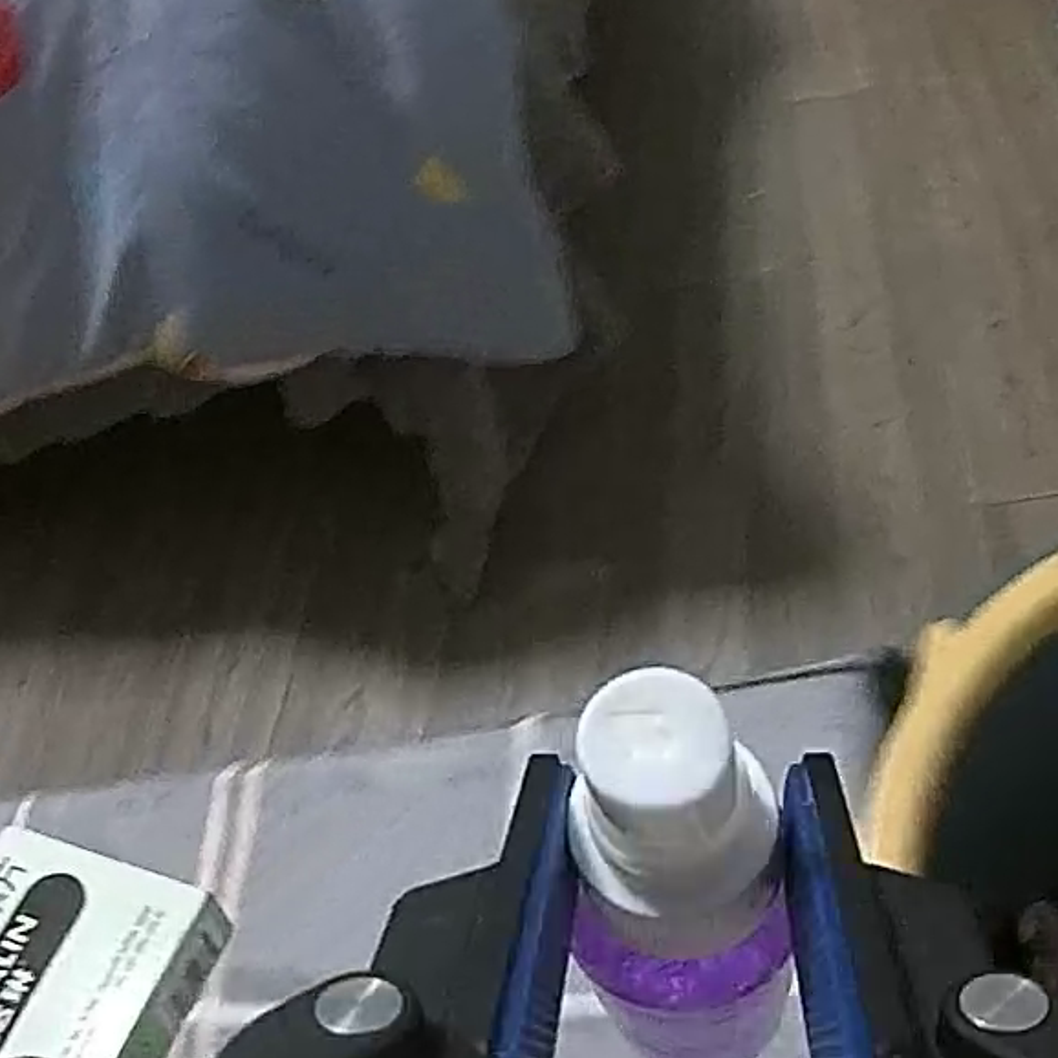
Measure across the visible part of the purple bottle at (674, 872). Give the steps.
Actual size ~ 1.9 cm
Edges: (580, 875), (774, 869)
Size in pixels = sqrt((774 - 580)**2 + (875 - 869)**2) = 194 px
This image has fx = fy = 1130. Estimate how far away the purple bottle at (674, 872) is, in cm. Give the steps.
Distance = focal length * actual size / size in pixels = 1130 * 1.9 / 194 = 11.1 cm
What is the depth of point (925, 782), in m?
0.317
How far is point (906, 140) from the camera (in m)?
1.054
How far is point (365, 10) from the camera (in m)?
0.549
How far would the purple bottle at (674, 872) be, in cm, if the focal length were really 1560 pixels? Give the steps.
Distance = focal length * actual size / size in pixels = 1560 * 1.9 / 194 = 15.3 cm
